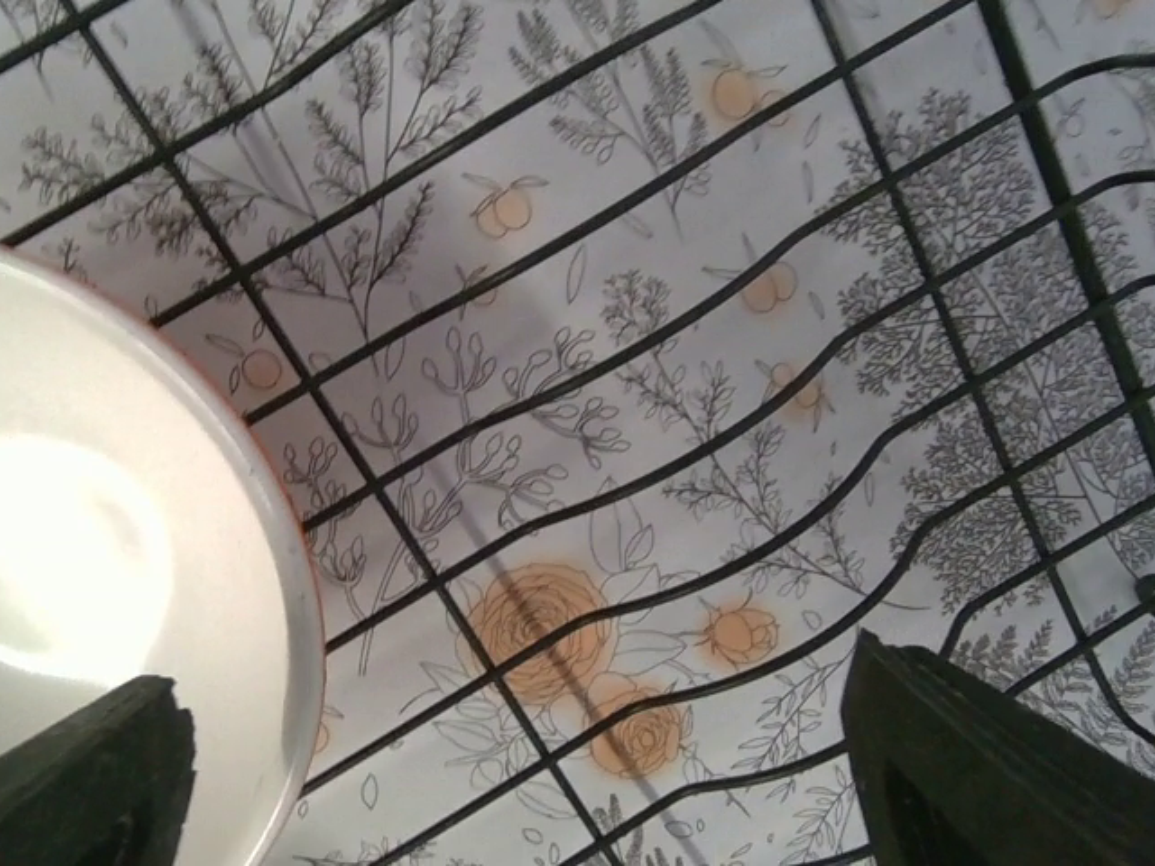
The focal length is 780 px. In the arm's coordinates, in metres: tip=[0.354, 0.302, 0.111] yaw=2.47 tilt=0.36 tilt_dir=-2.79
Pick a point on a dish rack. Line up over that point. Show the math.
Dish rack: at (1062, 217)
Going straight down, the gripper lands at: (444, 523)
Error right in the image ~ 0.165 m
Error up in the image ~ 0.075 m
Image right, in the arm's axes = (cos(yaw), sin(yaw)) = (cos(2.47), sin(2.47)) = (-0.783, 0.622)
Image up, in the arm's axes = (-sin(yaw), cos(yaw)) = (-0.622, -0.783)
Move = error right * image right + error up * image up = 0.165 * (-0.783, 0.622) + 0.075 * (-0.622, -0.783) = (-0.176, 0.044) m
Goal = tip + move = (0.354, 0.302) + (-0.176, 0.044) = (0.178, 0.346) m
Distance to move = sqrt((-0.176)**2 + 0.044**2) = 0.181 m
Lined up before the move (within 0.02 m)? 0.181 >= 0.02, so no
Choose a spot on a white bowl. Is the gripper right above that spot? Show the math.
White bowl: at (15, 531)
Going straight down, the gripper lands at: (444, 523)
Error right in the image ~ -0.095 m
Error up in the image ~ 0.007 m
Image right, in the arm's axes = (cos(yaw), sin(yaw)) = (cos(2.47), sin(2.47)) = (-0.783, 0.622)
Image up, in the arm's axes = (-sin(yaw), cos(yaw)) = (-0.622, -0.783)
Move = error right * image right + error up * image up = -0.095 * (-0.783, 0.622) + 0.007 * (-0.622, -0.783) = (0.070, -0.065) m
Goal = tip + move = (0.354, 0.302) + (0.070, -0.065) = (0.424, 0.237) m
Distance to move = sqrt(0.070**2 + (-0.065)**2) = 0.096 m
Lined up (within 0.02 m)? 0.096 >= 0.02, so no
